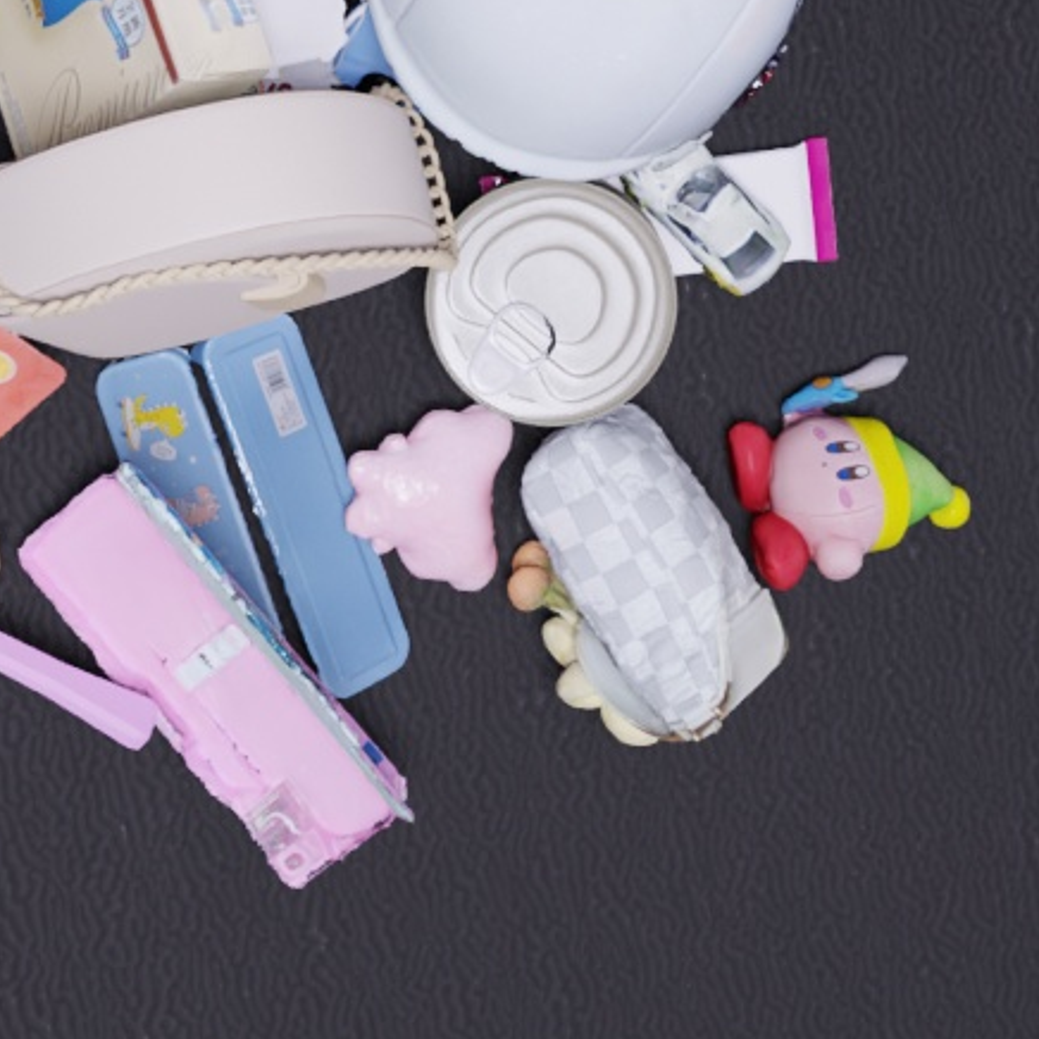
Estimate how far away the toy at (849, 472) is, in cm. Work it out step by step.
Edges: (763, 582), (964, 488)
True span ≈ 12.3 cm
Span in the image = √((964 − 763)² + (582 − 488)²) = 222 px
Focal length ≈ 2190 px
Distance = focal length × true span / span in the image = 2190 × 12.3 / 222 = 121.3 cm
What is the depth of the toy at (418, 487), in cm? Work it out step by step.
Edges: (471, 406), (471, 591)
True span ≈ 9.9 cm
Span in the image = 591 − 406 = 185 px
Distance = focal length × true span / span in the image = 2190 × 9.9 / 185 = 117.2 cm
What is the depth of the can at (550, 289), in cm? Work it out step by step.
Edges: (423, 297), (679, 297)
True span ≈ 13.4 cm
Span in the image = 679 − 423 = 256 px
Distance = focal length × true span / span in the image = 2190 × 13.4 / 256 = 114.6 cm
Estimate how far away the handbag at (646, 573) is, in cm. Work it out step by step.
Edges: (543, 440), (717, 732)
True span ≈ 18.0 cm
Span in the image = √((717 − 543)² + (732 − 440)²) = 340 px
Distance = focal length × true span / span in the image = 2190 × 18.0 / 340 = 115.9 cm
